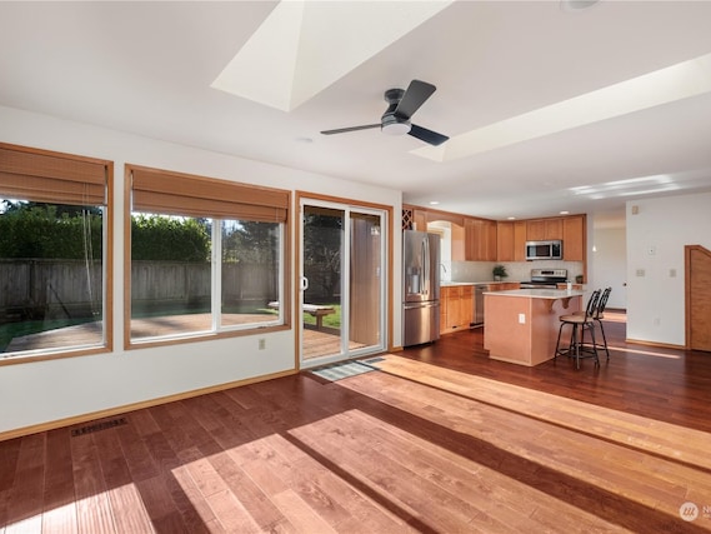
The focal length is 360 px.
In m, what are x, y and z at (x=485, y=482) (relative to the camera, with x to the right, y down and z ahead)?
(0.76, 1.26, 2.08)

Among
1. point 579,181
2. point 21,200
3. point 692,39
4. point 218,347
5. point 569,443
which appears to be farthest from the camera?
point 579,181

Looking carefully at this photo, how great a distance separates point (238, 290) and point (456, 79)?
9.82ft

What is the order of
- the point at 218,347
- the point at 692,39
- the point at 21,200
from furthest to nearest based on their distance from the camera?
the point at 218,347 → the point at 21,200 → the point at 692,39

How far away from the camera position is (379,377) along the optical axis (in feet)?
13.6

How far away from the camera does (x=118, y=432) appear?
9.37 feet

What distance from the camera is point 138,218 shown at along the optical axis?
3377mm

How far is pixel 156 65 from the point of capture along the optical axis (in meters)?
2.17

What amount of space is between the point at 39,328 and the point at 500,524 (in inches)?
141

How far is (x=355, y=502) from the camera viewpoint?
1946 millimetres

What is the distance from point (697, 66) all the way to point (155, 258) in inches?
177

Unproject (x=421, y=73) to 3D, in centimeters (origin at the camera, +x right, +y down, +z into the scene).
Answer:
(40, -115, 212)

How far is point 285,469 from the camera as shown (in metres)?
2.28

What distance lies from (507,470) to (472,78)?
2424 mm

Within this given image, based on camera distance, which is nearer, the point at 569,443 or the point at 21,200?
the point at 569,443

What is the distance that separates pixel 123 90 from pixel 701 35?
3357 millimetres

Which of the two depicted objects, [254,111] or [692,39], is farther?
[254,111]

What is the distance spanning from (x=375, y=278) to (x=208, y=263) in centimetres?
238

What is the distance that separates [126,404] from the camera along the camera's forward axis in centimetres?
324

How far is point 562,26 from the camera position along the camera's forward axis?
1.68 meters

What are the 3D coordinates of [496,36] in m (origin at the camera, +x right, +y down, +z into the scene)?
(0.71, -1.15, 1.77)

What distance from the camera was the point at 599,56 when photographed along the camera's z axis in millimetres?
1903

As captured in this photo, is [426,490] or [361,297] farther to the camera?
[361,297]
